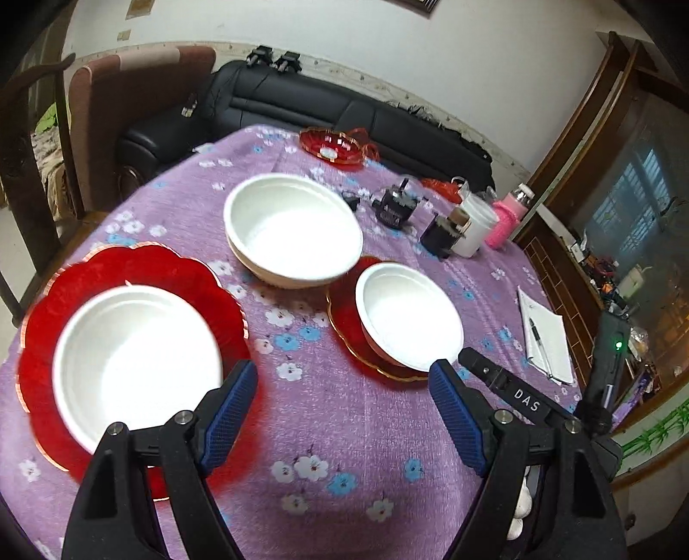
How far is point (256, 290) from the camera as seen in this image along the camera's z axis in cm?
26.6

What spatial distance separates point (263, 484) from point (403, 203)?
16.98 inches

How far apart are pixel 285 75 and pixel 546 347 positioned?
1661 millimetres

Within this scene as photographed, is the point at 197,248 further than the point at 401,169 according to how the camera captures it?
No

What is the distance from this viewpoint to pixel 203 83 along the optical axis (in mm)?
1015

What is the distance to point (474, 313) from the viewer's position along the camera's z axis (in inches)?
15.33

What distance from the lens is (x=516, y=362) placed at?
0.350 meters

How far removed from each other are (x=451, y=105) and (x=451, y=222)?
1.428 meters

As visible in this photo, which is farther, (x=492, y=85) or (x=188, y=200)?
(x=492, y=85)

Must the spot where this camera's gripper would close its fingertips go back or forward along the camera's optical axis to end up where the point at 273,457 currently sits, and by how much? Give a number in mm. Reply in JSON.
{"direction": "forward", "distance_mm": 40}

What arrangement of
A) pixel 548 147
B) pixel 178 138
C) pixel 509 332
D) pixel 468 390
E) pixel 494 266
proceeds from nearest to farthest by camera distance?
pixel 468 390 < pixel 509 332 < pixel 494 266 < pixel 178 138 < pixel 548 147

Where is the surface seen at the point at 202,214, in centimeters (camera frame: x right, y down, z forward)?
(-18.1, -9.8, 29.4)

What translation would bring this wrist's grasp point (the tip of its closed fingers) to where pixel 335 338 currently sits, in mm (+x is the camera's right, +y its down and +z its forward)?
(-8, 14, 137)

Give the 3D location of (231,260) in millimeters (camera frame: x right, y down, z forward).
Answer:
(-125, -34, 276)

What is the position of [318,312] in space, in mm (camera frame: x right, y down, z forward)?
(-27, 24, 281)

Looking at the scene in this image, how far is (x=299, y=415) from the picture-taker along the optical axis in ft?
0.666

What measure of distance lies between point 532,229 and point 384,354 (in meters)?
1.564

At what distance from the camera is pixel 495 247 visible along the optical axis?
60.7cm

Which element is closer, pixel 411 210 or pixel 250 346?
pixel 250 346

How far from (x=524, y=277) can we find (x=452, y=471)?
1.922 ft

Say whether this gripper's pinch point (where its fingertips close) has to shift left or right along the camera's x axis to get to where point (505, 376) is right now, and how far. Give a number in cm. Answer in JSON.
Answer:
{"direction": "right", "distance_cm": 11.7}

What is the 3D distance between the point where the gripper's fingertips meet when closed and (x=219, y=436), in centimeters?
7.4

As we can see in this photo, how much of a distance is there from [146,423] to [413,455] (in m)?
0.232

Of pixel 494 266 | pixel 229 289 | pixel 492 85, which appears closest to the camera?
pixel 229 289

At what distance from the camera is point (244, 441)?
17.1 centimetres

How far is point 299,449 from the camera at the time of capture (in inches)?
7.23

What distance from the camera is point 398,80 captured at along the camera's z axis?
1208 millimetres
